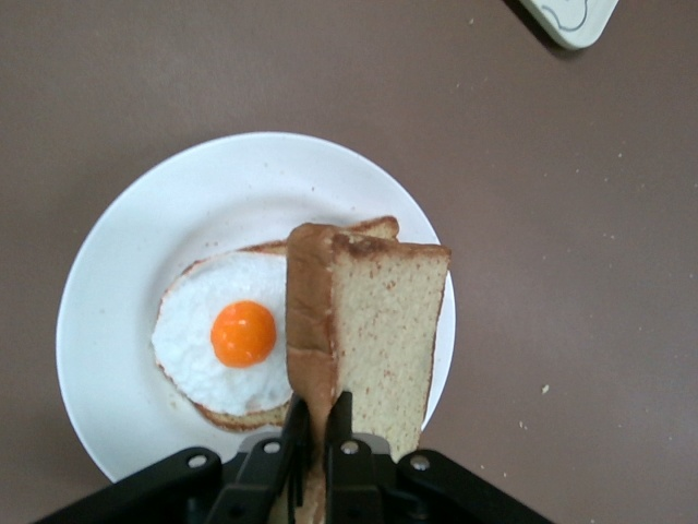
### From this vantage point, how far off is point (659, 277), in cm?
42

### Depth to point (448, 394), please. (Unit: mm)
323

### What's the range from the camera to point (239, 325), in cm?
22

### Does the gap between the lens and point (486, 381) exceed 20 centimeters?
yes

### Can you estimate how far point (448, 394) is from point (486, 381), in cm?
4

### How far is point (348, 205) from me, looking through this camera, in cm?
26

